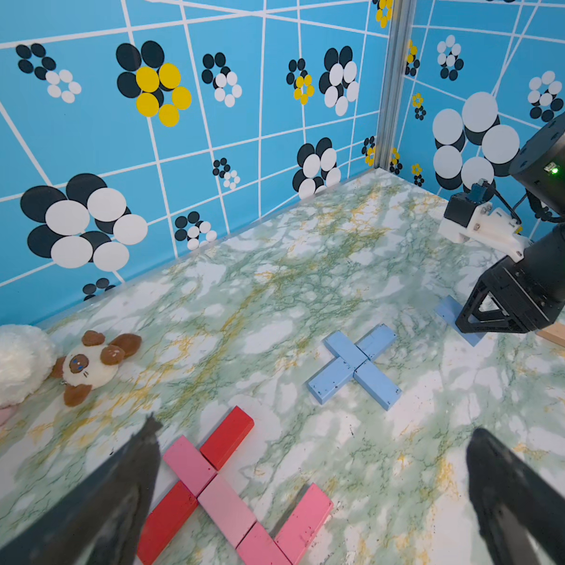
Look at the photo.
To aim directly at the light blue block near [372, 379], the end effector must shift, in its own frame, down.
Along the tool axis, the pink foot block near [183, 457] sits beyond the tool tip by 17 cm.
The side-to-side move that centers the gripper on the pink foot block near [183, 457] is 14 cm left.
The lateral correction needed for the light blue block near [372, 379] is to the right.
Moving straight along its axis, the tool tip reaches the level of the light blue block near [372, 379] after 25 cm.
